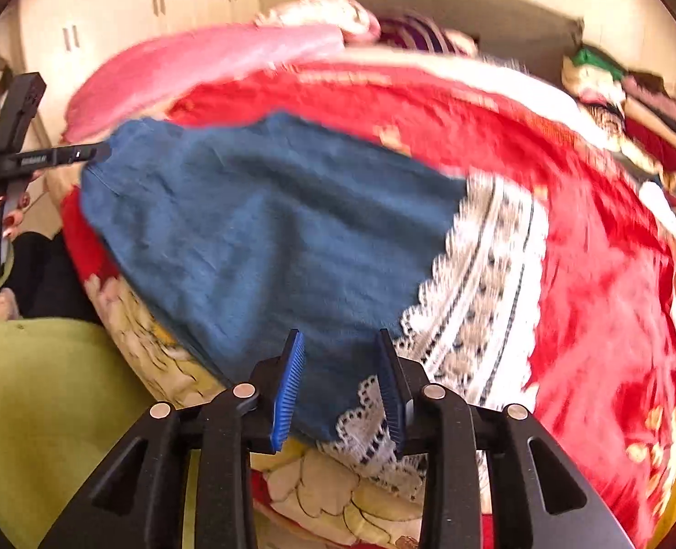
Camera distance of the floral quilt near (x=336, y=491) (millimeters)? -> It's 100 millimeters away.
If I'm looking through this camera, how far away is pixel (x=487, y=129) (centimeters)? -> The camera is 31.9 centimeters from pixel (x=487, y=129).
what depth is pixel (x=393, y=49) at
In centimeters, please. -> About 107.4 centimeters from the camera.
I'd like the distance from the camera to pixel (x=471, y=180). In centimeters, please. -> It's roughly 19.0 centimeters from the lens.
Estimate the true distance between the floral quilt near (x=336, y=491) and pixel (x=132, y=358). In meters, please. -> Approximately 0.162 meters.
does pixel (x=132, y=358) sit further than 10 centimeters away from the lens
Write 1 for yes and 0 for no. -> 1
